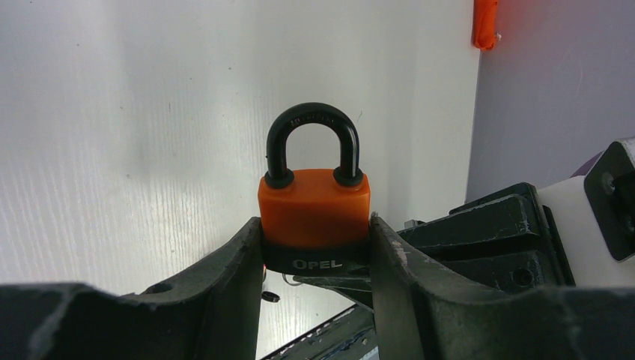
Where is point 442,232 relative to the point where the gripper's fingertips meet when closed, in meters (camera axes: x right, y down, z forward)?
(0.065, 0.008, 0.021)

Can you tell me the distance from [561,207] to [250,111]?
28.7 cm

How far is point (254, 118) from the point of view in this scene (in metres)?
0.352

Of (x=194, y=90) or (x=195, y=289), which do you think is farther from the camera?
(x=194, y=90)

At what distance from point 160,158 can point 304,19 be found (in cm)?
22.2

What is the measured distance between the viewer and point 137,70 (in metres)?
0.271

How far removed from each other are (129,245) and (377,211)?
0.360m

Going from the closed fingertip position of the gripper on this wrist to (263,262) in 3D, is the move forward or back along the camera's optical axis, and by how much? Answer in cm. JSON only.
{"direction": "back", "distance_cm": 2.1}

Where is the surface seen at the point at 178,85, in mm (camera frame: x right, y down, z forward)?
(-132, -88, 295)

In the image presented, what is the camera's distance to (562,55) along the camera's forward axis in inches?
25.18

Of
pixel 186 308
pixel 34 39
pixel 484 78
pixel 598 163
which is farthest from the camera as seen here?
pixel 484 78

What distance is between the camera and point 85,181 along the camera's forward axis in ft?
0.859

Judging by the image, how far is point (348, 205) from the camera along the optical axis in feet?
0.381

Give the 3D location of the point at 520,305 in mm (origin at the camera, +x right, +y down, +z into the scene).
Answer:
(24, 15, 39)

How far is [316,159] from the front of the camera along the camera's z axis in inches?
16.66

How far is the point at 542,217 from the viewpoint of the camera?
154 millimetres

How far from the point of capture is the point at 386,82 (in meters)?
0.489

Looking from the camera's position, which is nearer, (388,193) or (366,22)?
(366,22)

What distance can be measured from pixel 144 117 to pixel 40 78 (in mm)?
72

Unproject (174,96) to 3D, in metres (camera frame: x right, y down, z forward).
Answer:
(-0.136, -0.078, 0.295)

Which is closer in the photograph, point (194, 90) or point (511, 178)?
point (194, 90)

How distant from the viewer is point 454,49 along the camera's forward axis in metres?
0.601

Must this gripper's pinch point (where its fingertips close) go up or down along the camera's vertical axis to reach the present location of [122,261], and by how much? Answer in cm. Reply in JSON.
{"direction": "down", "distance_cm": 5.4}

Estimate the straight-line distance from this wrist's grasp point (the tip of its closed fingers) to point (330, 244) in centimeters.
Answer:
2.5

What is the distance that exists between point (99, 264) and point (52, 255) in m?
0.034

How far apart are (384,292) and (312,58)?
0.343 metres

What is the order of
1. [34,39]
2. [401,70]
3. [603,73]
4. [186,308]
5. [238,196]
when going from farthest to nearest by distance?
[603,73] > [401,70] > [238,196] > [34,39] > [186,308]
